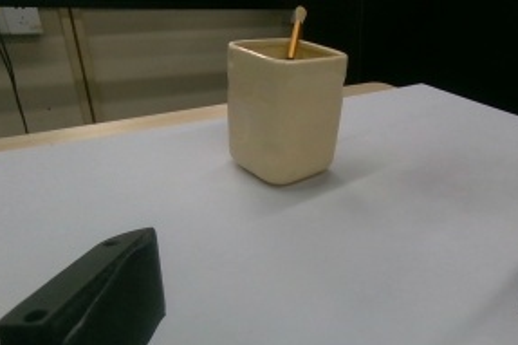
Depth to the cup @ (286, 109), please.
The depth of the cup @ (286, 109) is 30.6 centimeters.
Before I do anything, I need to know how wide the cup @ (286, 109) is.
The physical width of the cup @ (286, 109) comes out to 9.8 centimeters.
